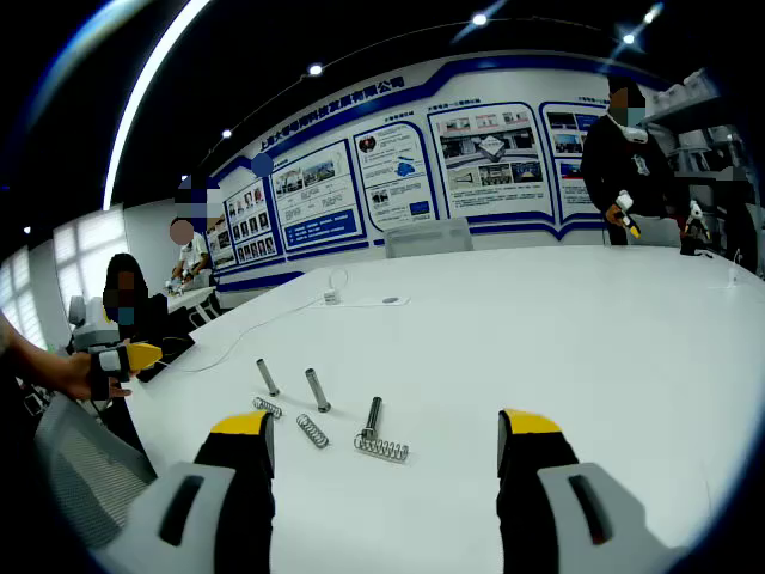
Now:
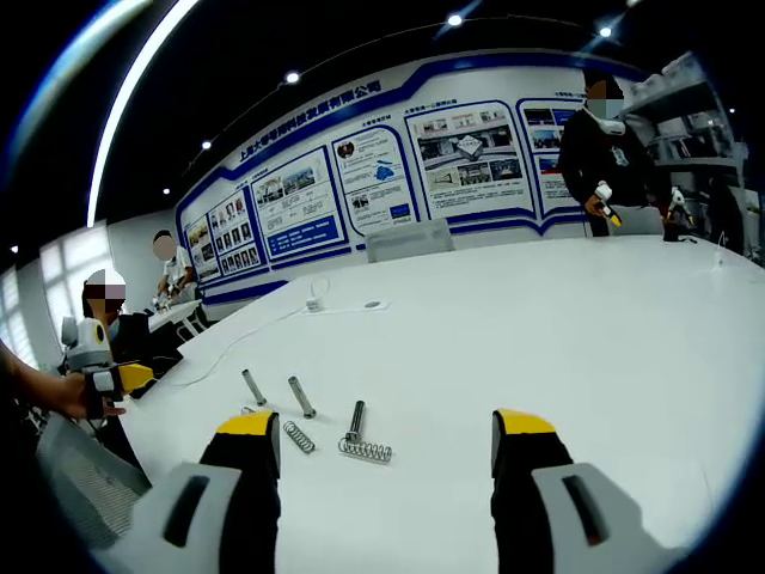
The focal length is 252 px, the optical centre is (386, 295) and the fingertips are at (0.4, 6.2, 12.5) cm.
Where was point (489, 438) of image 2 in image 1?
[495, 437]
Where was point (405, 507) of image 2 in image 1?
[419, 507]
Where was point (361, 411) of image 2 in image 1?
[378, 407]
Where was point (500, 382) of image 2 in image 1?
[513, 382]
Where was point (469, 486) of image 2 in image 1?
[479, 487]
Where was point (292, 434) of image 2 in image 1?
[305, 428]
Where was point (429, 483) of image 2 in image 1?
[443, 484]
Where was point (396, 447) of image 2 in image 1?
[413, 446]
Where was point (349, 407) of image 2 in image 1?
[366, 403]
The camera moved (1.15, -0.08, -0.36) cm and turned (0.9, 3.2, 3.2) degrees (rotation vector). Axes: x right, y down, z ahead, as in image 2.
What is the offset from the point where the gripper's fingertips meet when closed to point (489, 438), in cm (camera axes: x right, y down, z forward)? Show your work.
Same point in image 1: (495, 437)
Lens distortion: too large to triangulate
Depth ≈ 19.2 cm
Right of the camera ≈ 9.5 cm
Down from the camera ≈ 13.2 cm
From the fingertips = (right, down, depth) − fingertips = (9.5, 13.2, 19.2) − (0.4, 6.2, 12.5) = (9.1, 7.0, 6.7) cm
Is that point where the fingertips would close? no
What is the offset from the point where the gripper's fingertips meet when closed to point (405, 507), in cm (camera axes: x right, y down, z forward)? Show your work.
Same point in image 1: (419, 507)
Lens distortion: too large to triangulate
Depth ≈ 14.5 cm
Right of the camera ≈ 1.5 cm
Down from the camera ≈ 16.6 cm
From the fingertips = (right, down, depth) − fingertips = (1.5, 16.6, 14.5) − (0.4, 6.2, 12.5) = (1.1, 10.4, 2.0) cm
Is that point where the fingertips would close? no
